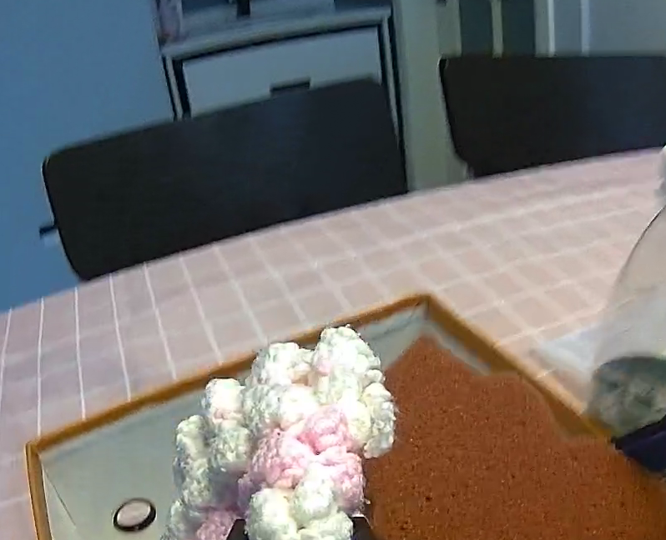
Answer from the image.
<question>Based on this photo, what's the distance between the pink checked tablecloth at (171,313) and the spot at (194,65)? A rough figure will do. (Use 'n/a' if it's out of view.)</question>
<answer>That's roughly 1.6 m.</answer>
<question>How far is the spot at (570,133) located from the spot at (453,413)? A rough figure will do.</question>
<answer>Close to 0.8 m.</answer>
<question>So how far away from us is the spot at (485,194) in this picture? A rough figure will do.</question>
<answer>0.7 m, roughly.</answer>
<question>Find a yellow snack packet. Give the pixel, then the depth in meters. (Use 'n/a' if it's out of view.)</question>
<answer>n/a</answer>
